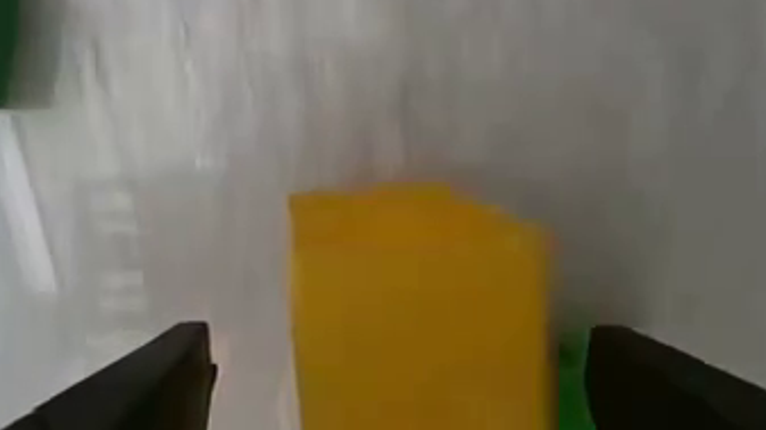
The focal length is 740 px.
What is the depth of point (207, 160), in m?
0.153
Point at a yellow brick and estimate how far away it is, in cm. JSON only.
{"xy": [426, 385], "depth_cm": 9.2}
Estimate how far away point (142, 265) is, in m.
0.156
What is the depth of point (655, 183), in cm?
15.7
